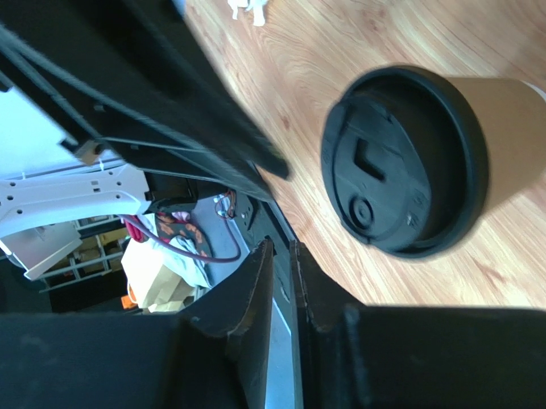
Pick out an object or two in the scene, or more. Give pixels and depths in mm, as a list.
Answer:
- cup [511,128]: 148 mm

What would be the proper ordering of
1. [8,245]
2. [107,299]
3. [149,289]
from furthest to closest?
[107,299] → [149,289] → [8,245]

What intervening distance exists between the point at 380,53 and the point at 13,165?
808mm

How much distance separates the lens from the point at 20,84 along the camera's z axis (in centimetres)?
14.4

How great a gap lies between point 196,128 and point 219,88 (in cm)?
1.9

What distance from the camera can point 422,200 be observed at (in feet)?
0.449

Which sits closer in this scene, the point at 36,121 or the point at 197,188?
the point at 197,188

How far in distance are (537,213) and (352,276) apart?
20.5cm

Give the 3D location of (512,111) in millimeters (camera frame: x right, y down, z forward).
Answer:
(102, -40, 153)

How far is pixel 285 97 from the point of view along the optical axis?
1.343ft

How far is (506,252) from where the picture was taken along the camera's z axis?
0.735 ft

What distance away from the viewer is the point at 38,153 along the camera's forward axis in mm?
787

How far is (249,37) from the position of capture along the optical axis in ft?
1.454

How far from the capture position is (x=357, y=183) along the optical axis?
6.65 inches

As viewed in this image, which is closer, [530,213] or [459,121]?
[459,121]

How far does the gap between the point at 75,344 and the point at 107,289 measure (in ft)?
16.533

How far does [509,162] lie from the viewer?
0.476 feet

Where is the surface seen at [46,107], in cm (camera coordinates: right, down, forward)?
(-9.6, -4.1, 15.7)
